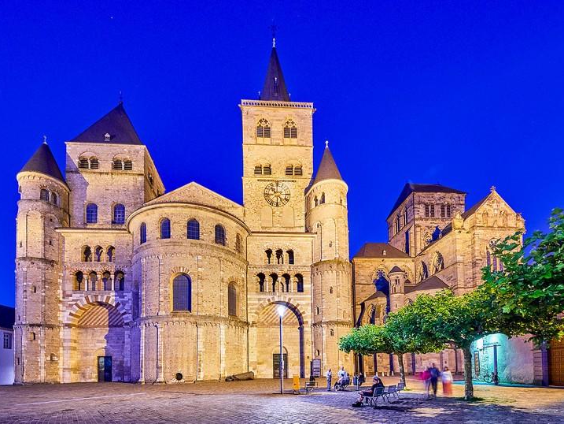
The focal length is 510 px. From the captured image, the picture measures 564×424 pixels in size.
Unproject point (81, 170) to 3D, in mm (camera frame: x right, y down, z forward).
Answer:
(-21849, -4498, 55441)

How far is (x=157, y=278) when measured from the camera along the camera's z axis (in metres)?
44.2

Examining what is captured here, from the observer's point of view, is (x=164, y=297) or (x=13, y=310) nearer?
(x=164, y=297)

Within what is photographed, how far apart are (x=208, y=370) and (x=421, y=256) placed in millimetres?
34248

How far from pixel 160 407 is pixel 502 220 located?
44417mm

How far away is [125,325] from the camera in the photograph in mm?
49653

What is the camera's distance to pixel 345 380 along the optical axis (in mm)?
31801

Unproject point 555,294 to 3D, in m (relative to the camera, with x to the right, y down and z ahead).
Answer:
(5.13, 1.54, 9.61)

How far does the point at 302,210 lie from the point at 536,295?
5089 centimetres

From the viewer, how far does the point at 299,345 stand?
177 ft

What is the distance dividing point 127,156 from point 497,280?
5156 centimetres

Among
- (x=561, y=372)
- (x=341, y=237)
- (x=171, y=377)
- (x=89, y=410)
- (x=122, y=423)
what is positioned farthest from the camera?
(x=341, y=237)

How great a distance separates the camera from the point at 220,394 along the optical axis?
30.0m

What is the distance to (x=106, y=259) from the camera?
2002 inches

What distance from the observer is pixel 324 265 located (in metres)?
52.7

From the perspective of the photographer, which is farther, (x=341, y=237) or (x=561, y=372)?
(x=341, y=237)

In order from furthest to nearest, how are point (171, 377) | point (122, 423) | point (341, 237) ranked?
point (341, 237), point (171, 377), point (122, 423)

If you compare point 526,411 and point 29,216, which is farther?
point 29,216

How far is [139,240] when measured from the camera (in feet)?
154

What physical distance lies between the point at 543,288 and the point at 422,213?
65198 millimetres

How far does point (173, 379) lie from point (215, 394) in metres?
14.0

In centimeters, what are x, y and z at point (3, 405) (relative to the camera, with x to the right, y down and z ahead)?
(-1392, 965, 2541)

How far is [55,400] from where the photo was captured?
27631 mm
